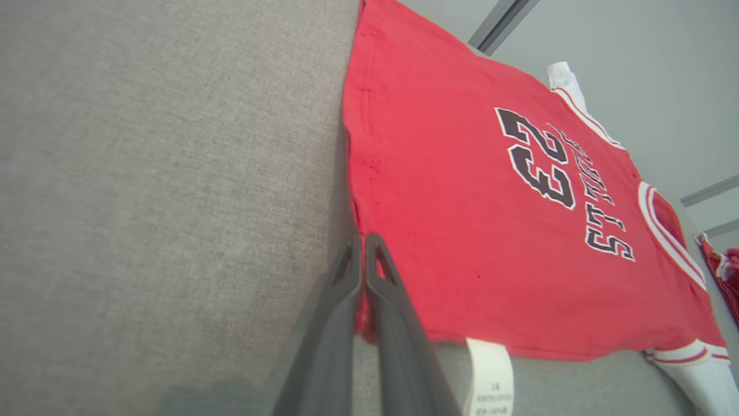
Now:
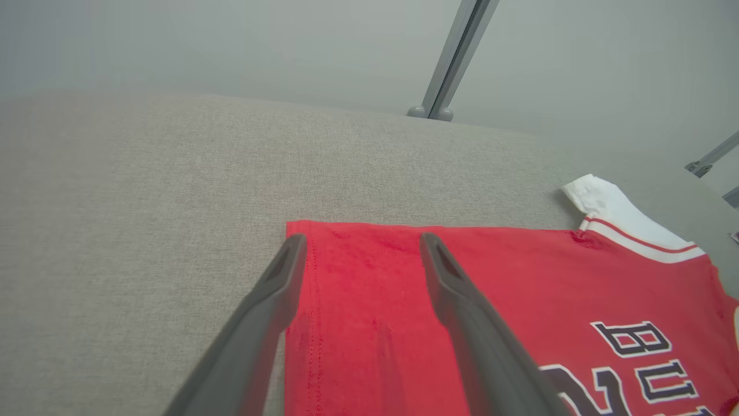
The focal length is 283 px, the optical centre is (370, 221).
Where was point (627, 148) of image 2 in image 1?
hidden
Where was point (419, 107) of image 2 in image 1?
hidden
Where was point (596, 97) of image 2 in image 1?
[612, 106]
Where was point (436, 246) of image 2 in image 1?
moved
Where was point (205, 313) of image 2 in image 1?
[272, 71]
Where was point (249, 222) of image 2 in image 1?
[317, 29]
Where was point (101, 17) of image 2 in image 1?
out of view
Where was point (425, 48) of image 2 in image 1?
out of view
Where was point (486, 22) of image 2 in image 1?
out of view
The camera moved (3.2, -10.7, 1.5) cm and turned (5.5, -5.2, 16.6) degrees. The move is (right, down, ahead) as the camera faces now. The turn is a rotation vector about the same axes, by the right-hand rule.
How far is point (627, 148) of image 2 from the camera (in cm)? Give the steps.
Match in image 1: hidden, so can't triangulate
Depth by eye ≈ 80.4 cm
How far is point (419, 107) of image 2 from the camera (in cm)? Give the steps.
Match in image 1: hidden, so can't triangulate
Depth by eye ≈ 63.8 cm
